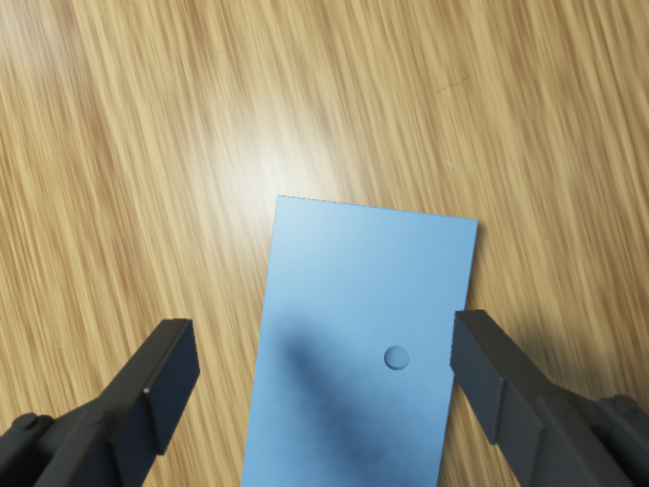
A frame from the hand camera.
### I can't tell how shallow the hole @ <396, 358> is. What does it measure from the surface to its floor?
0.4 cm.

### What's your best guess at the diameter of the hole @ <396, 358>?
1.2 cm.

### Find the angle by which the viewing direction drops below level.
80°.

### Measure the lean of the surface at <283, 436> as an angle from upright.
90°.

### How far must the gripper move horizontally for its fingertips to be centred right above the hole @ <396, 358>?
3.4 cm.

